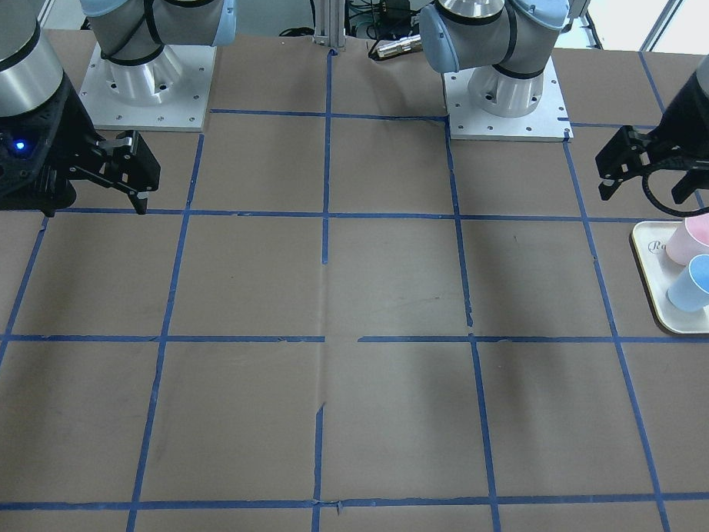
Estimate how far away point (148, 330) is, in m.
0.842
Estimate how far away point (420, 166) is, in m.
1.035
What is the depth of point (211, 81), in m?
1.118
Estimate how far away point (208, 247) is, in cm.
93.3
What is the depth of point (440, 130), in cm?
108.8
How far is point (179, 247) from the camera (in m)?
0.925
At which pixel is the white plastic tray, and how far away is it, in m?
(651, 240), 0.972 m
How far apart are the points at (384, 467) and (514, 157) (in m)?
0.638
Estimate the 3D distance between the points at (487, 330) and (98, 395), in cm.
60.7
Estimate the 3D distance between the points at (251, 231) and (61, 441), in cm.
42.7
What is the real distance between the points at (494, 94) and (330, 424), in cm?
71.2
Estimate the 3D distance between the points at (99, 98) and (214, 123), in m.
0.239
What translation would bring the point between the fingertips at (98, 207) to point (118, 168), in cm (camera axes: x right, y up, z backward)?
4.5, 3.2, 5.1
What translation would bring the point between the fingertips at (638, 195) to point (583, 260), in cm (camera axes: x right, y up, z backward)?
5.8, -7.8, -30.7
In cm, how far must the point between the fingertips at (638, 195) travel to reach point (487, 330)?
32.5
